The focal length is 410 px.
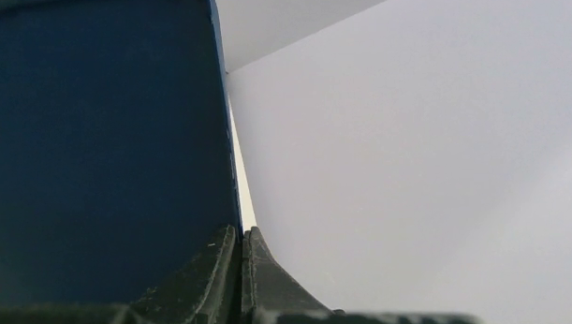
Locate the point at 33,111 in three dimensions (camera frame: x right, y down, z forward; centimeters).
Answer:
(-10.7, -2.1, 16.4)

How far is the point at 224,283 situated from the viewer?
0.287ft

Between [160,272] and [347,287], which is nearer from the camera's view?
[160,272]

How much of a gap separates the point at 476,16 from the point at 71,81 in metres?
0.873

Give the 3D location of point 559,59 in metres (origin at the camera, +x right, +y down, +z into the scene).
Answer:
(0.497, -0.186, 0.787)

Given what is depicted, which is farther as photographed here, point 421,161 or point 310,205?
point 310,205

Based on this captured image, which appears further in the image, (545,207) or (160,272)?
(545,207)

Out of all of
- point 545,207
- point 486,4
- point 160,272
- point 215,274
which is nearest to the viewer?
point 215,274

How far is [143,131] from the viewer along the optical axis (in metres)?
0.155

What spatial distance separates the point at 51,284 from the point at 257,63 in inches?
36.43

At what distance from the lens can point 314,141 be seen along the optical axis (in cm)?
94.3

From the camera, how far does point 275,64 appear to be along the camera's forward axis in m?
1.018

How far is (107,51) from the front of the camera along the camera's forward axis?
15.7cm

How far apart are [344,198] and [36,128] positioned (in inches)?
30.33

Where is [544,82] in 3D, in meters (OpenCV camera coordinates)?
(0.474, -0.144, 0.789)

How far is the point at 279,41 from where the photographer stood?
978 millimetres

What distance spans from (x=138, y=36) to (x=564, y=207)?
815 mm

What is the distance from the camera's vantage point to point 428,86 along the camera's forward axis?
2.838ft

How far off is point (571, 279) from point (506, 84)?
368 millimetres

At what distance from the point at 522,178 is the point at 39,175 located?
0.814 metres

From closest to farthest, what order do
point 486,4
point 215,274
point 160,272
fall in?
point 215,274 → point 160,272 → point 486,4

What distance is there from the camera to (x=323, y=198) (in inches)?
35.92

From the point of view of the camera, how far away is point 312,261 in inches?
35.30
